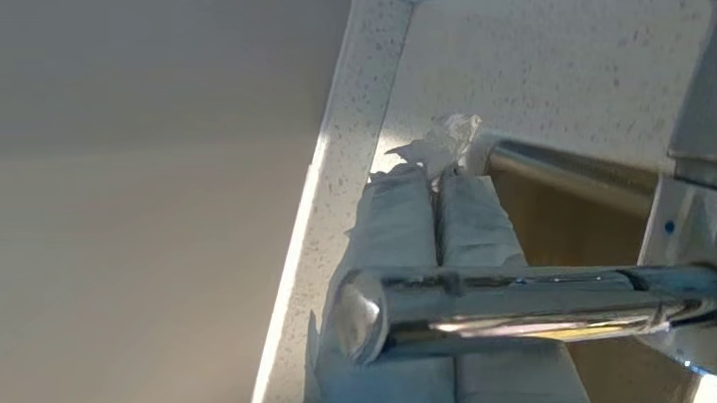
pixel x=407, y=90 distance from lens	50 centimetres
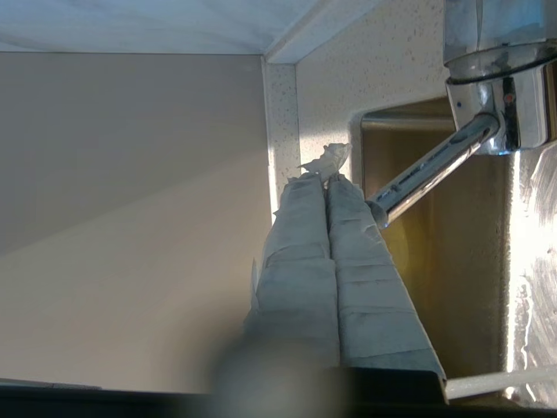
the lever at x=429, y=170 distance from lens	14 centimetres
